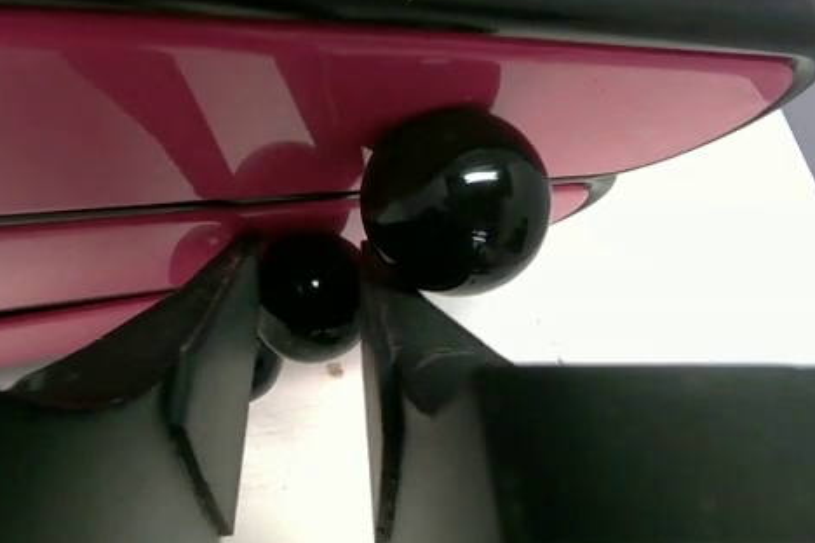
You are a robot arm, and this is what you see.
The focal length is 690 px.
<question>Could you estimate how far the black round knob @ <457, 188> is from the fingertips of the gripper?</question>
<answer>The distance separating the black round knob @ <457, 188> from the fingertips is 0.056 meters.</answer>
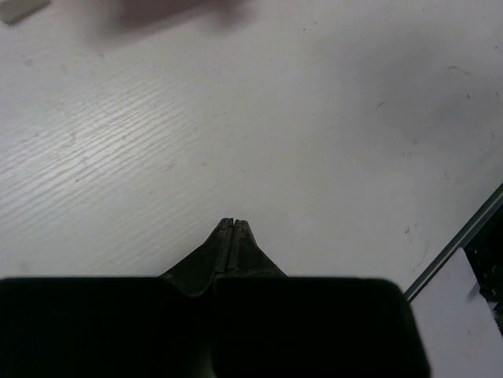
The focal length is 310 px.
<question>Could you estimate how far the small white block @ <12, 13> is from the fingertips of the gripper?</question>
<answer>The distance separating the small white block @ <12, 13> from the fingertips is 0.179 meters.</answer>
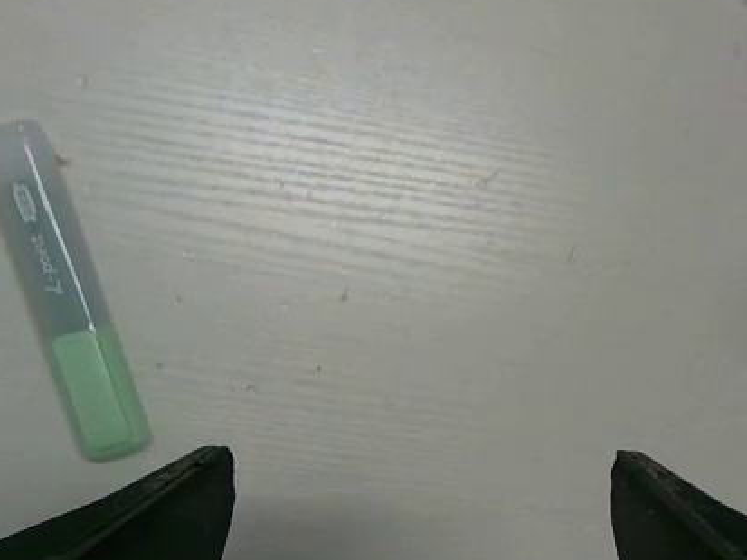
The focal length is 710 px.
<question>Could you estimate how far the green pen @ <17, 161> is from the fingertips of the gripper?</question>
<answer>The distance separating the green pen @ <17, 161> from the fingertips is 0.185 meters.</answer>
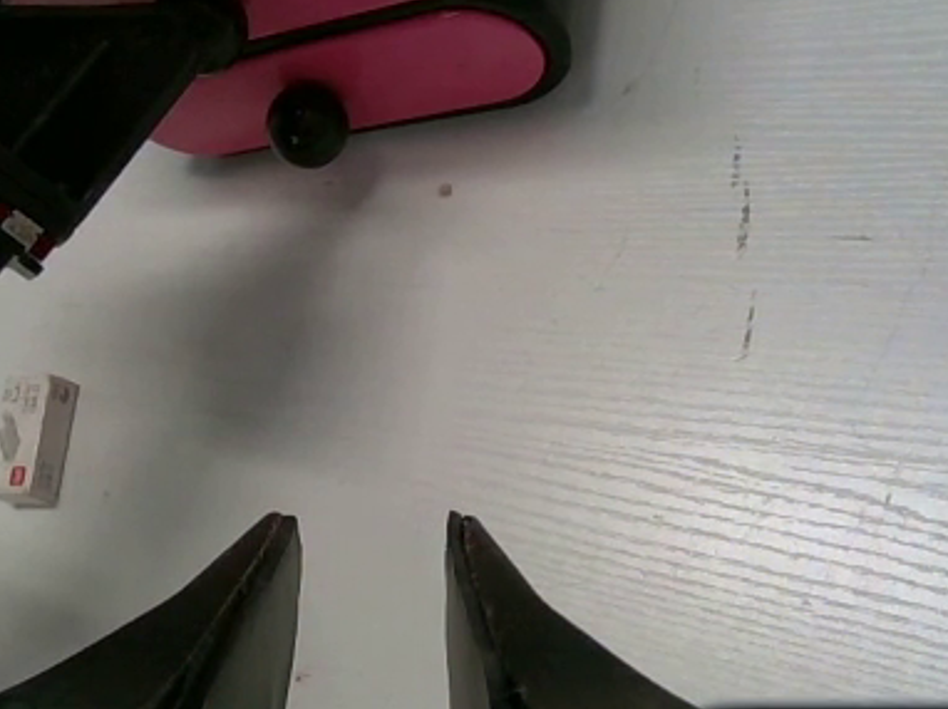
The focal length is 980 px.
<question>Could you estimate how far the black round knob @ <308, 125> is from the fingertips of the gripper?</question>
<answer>The distance separating the black round knob @ <308, 125> from the fingertips is 0.238 meters.</answer>
